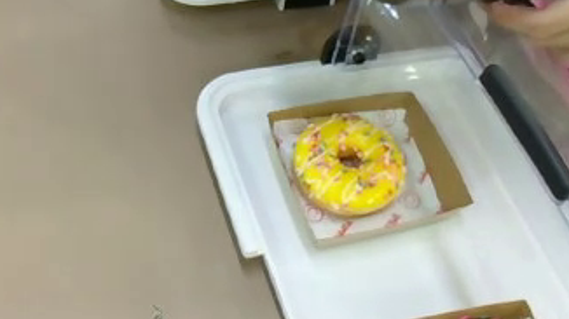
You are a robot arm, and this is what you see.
**Question:** Judging by the image, how wide do you think the yellow donut at column 349, row 164 is? Tell me briefly.
**Answer:** Approximately 9.3 cm.

